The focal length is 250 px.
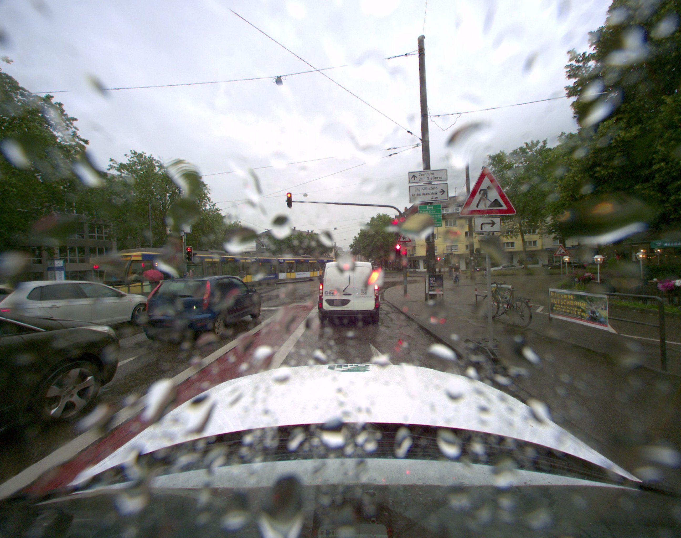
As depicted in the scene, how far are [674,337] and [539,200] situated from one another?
28.5 m

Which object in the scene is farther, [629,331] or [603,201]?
[603,201]

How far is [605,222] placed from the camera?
1486cm

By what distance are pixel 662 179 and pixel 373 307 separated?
15.5m

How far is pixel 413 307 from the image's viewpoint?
980cm

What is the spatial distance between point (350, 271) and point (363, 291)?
65 centimetres

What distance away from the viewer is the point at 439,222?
37.5 feet

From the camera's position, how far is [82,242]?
42.8 meters

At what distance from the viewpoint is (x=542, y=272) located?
31045mm

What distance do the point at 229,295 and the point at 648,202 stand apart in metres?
20.4

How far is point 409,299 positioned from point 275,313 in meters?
6.83

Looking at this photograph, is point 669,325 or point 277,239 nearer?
point 669,325

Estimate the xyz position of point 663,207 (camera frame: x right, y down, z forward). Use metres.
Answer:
(14.84, -2.78, 11.90)

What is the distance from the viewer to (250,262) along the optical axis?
25.2m

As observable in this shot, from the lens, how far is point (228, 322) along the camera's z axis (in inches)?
234

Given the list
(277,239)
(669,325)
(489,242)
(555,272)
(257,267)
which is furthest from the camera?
(277,239)

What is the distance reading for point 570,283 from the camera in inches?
620

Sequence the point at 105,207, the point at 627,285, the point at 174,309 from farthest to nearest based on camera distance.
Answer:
the point at 105,207 > the point at 627,285 > the point at 174,309

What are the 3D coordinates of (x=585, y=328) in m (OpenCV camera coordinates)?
(6.39, 1.61, 6.79)

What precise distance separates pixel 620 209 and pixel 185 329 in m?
22.2

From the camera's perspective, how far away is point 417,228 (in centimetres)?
1175

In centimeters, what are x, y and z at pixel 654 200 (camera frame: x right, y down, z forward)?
(1466, -314, 1209)
